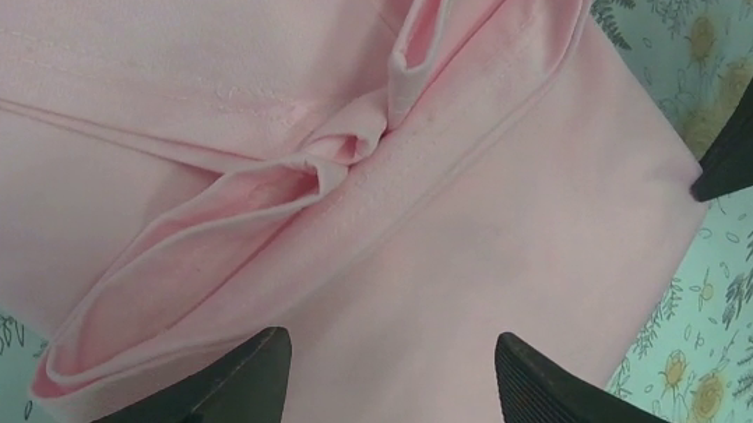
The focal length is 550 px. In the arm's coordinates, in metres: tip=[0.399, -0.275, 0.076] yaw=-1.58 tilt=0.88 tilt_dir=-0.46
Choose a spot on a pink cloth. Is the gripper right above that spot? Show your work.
Pink cloth: pixel (373, 145)
Going straight down, the gripper lands at: (325, 314)
Error right in the image ≈ 0.010 m
Error up in the image ≈ 0.056 m
Image right, in the arm's axes = (cos(yaw), sin(yaw)) = (cos(-1.58), sin(-1.58)) = (-0.009, -1.000)
Image up, in the arm's axes = (-sin(yaw), cos(yaw)) = (1.000, -0.009)
Move = error right × image right + error up × image up = 0.010 × (-0.009, -1.000) + 0.056 × (1.000, -0.009) = (0.056, -0.011) m
New position = tip + move = (0.399, -0.275) + (0.056, -0.011) = (0.455, -0.286) m
Distance to move = √(0.056² + (-0.011)²) = 0.057 m
Lined up (within 0.02 m)? 0.057 ≥ 0.02, so no
